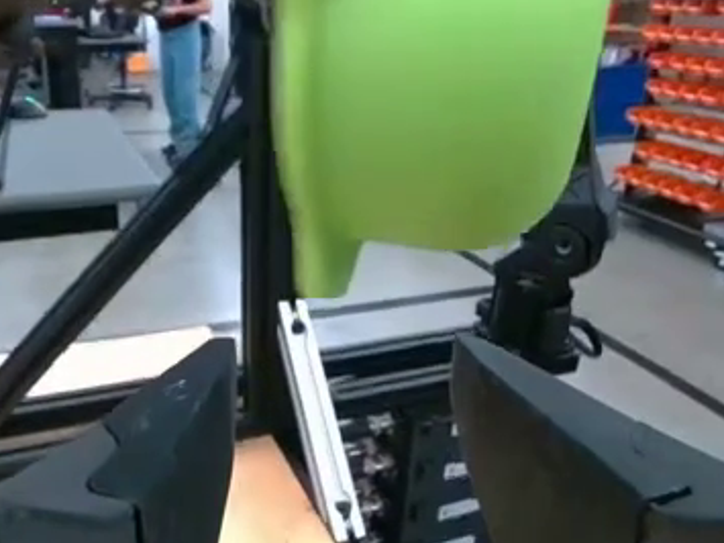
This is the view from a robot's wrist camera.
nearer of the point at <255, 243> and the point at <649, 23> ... the point at <255, 243>
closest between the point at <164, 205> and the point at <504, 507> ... the point at <504, 507>
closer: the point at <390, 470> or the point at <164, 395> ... the point at <164, 395>
